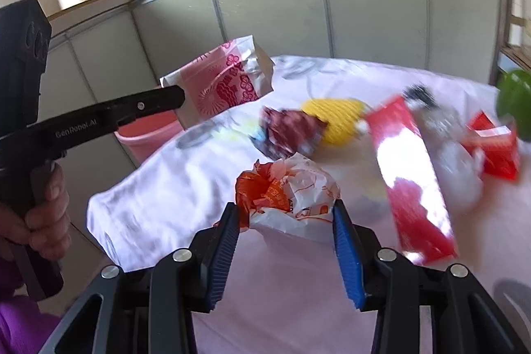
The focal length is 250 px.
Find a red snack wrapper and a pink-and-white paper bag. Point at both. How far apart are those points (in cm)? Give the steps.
Red snack wrapper: pixel (416, 200), depth ≈ 15.6 cm
Pink-and-white paper bag: pixel (232, 75), depth ≈ 19.0 cm
Offset across the image ≈ 16.3 cm
Depth offset = 19.0 - 15.6 = 3.4 cm
Straight-line distance = √(offset across the image² + depth offset²) = √(16.3² + 3.4²) = 16.7 cm
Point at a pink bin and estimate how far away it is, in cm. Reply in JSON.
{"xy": [143, 136], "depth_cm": 35.4}
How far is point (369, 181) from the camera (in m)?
0.236
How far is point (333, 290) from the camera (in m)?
0.158
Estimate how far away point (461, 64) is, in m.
0.843
